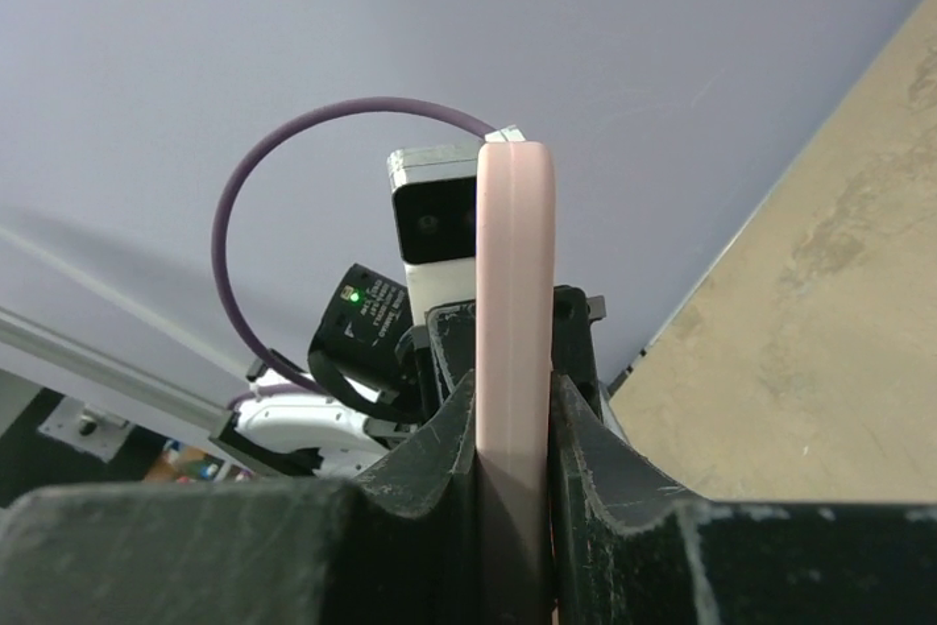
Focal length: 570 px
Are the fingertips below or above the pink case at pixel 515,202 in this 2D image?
below
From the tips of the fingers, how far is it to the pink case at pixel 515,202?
7.2 cm
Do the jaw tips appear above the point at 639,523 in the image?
yes
